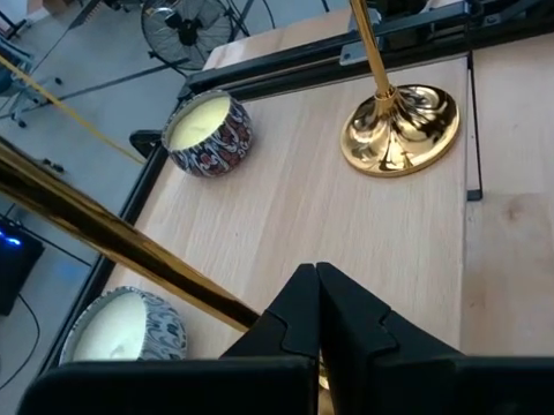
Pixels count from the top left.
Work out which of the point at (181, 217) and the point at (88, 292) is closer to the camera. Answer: The point at (181, 217)
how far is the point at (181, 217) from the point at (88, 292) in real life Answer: 297 millimeters
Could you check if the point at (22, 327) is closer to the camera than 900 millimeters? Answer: No
